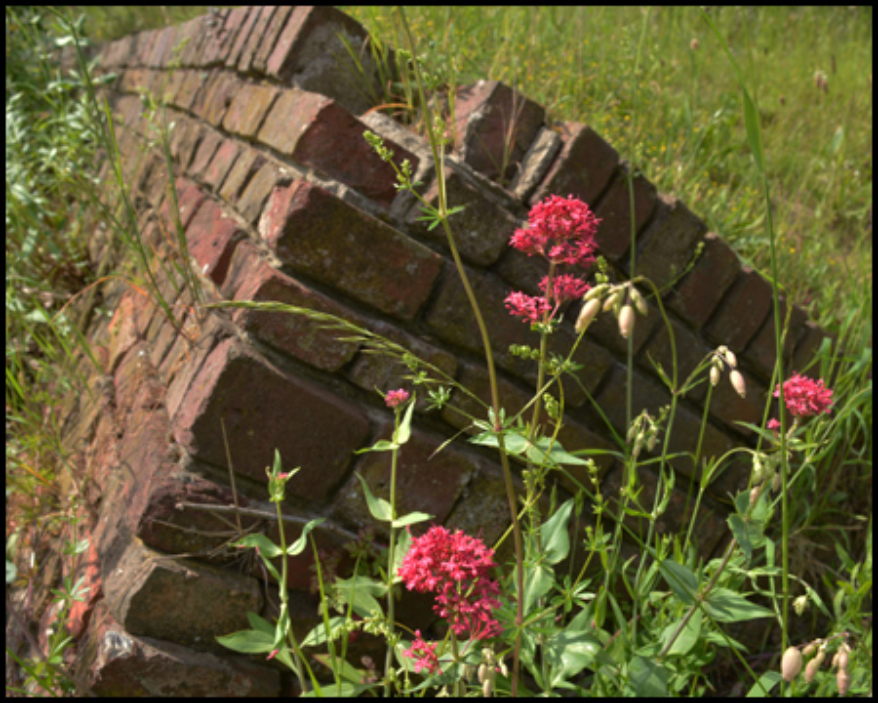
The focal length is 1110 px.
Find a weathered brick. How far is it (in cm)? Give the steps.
Pixel: (164, 666)
Edge pixels: (84, 655), (279, 688)
Size in the image = sqrt((279 - 84)^2 + (688 - 655)^2) = 198 px
True size: about 17.1 cm
Depth = focal length * true size / size in the image = 1110 * 17.1 / 198 = 95.9 cm
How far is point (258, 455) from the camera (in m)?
0.98
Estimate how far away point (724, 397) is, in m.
1.15
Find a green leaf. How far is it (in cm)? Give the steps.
Pixel: (557, 536)
Edge pixels: (549, 563), (570, 498)
Size in the image = sqrt((570 - 549)^2 + (563 - 498)^2) = 68 px
True size: about 5.4 cm
Depth = focal length * true size / size in the image = 1110 * 5.4 / 68 = 88.1 cm
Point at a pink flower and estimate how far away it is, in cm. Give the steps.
Pixel: (455, 578)
Edge pixels: (424, 536), (496, 633)
Size in the image = sqrt((496 - 424)^2 + (633 - 536)^2) = 121 px
True size: about 8.7 cm
Depth = focal length * true size / size in the image = 1110 * 8.7 / 121 = 79.8 cm
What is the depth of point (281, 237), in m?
0.98
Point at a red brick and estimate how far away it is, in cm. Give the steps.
Pixel: (268, 420)
Edge pixels: (190, 389), (350, 454)
Size in the image = sqrt((350 - 190)^2 + (454 - 389)^2) = 173 px
True size: about 15.2 cm
Depth = focal length * true size / size in the image = 1110 * 15.2 / 173 = 97.5 cm
